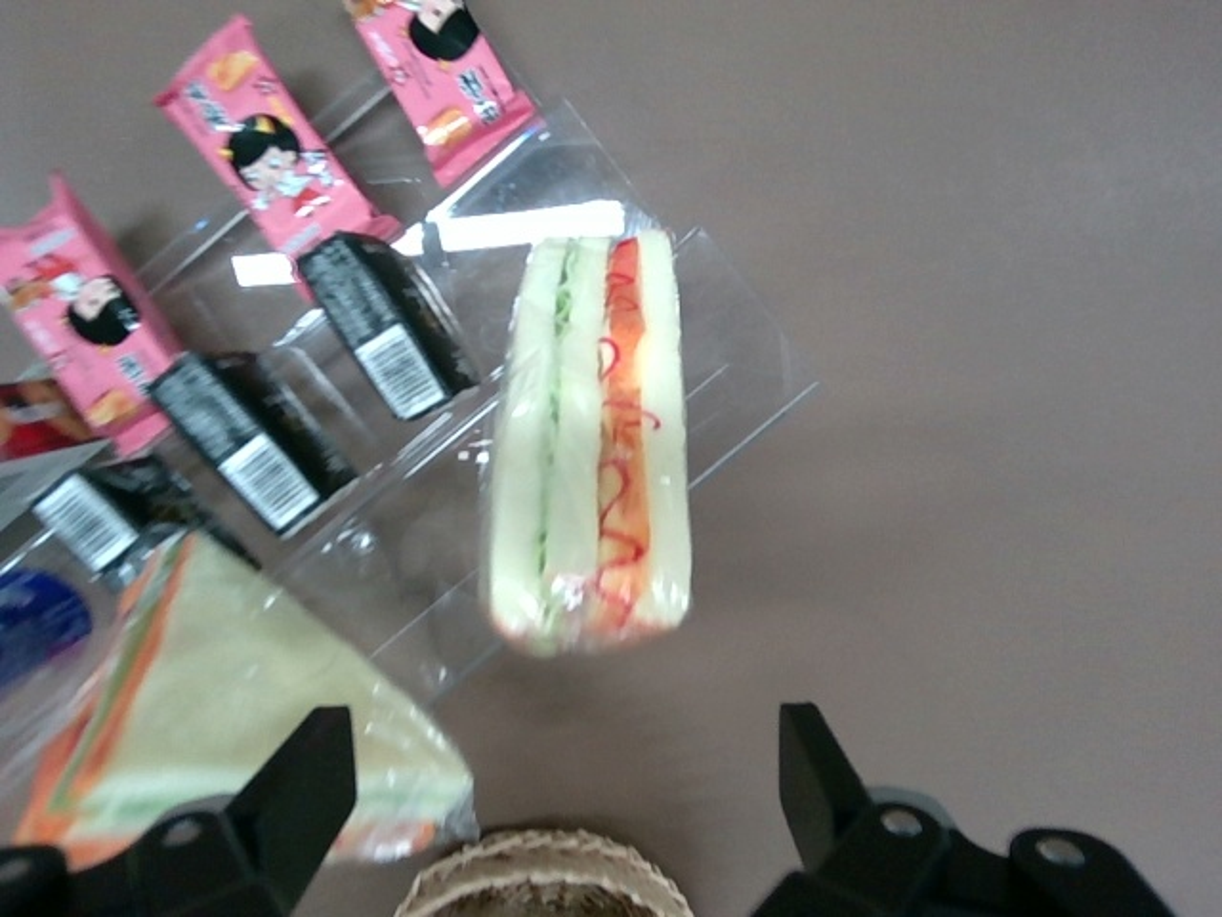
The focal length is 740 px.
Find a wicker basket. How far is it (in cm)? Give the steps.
Position in the image: (516, 874)
Edges: (422, 873), (659, 873)
Size in pixels = 659 - 422 = 237 px
True size ~ 14.0 cm
Depth = focal length * true size / size in pixels = 740 * 14.0 / 237 = 43.7 cm
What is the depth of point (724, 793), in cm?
46.1
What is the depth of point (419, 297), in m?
0.290
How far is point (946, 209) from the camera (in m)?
0.418
